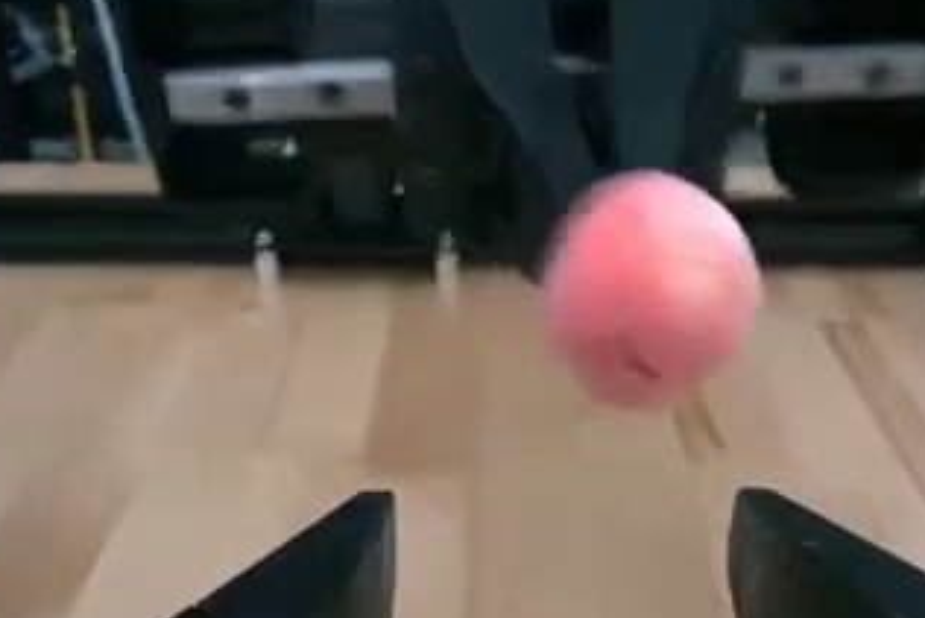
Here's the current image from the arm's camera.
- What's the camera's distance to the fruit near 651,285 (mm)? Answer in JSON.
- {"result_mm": 130}
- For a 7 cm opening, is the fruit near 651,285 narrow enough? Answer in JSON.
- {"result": true}
